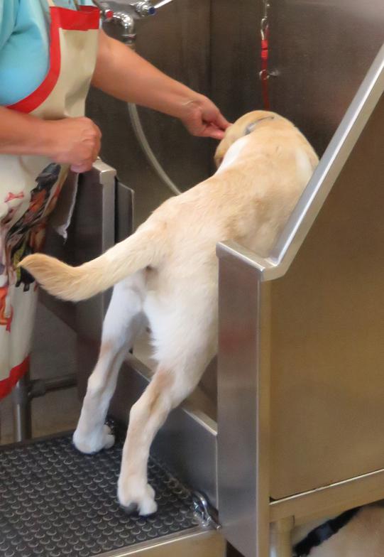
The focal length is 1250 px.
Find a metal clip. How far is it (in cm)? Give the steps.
Location: (204, 512)
Endpoints: (194, 491), (214, 529)
Size in the image = sqrt((214 - 194)**2 + (529 - 491)**2) = 43 px
Real size ~ 8.0 cm
Depth = focal length * real size / size in the image = 1250 * 8.0 / 43 = 232.6 cm
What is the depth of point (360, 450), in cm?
228.0
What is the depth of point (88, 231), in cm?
273.2
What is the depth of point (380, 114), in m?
2.059
